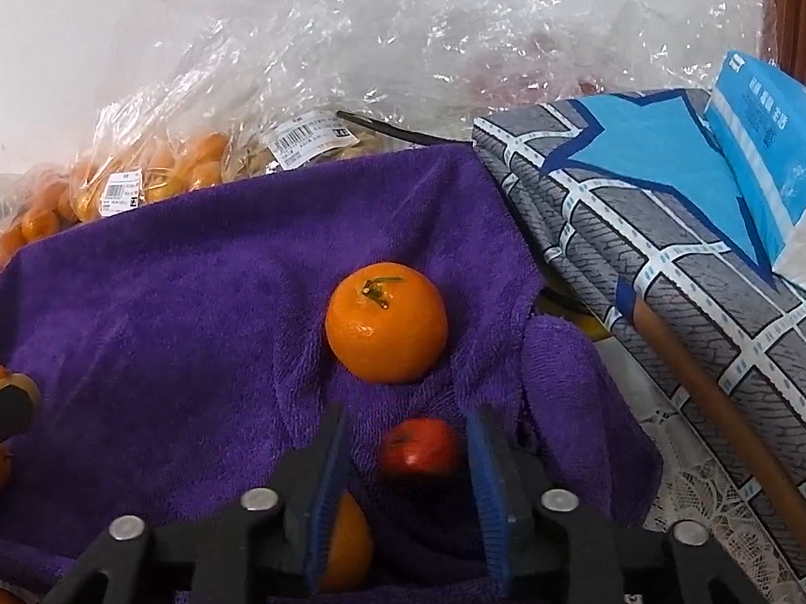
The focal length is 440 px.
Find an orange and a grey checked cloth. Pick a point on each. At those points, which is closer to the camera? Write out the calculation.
Orange: pixel (386, 325), depth: about 13.9 cm
Grey checked cloth: pixel (774, 348), depth: about 9.7 cm
Compare the depths: 9.7 < 13.9
Closer: grey checked cloth
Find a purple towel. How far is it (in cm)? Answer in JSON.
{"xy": [166, 329], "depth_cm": 19.6}
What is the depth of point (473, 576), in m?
0.104
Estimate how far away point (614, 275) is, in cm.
14.8
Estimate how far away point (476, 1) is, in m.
0.279
